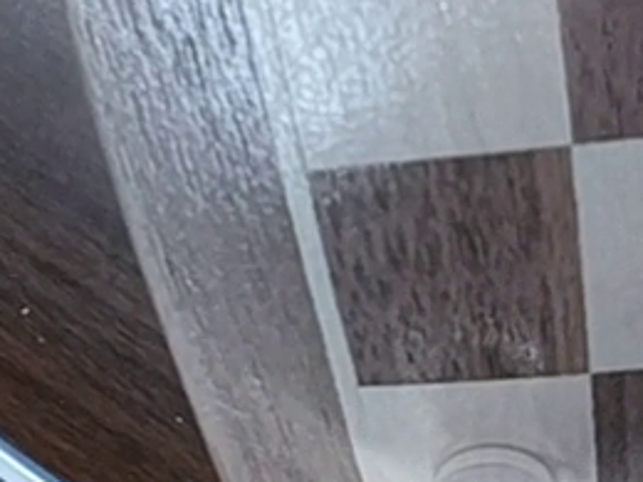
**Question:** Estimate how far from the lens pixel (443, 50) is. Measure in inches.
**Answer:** 3.3 inches

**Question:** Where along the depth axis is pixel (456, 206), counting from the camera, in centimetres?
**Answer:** 9.2 centimetres

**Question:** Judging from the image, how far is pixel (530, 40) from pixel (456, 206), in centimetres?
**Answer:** 2.1 centimetres

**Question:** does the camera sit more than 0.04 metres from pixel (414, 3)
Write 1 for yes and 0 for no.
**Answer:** 1

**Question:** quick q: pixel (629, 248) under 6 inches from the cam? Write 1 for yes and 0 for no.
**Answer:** 1

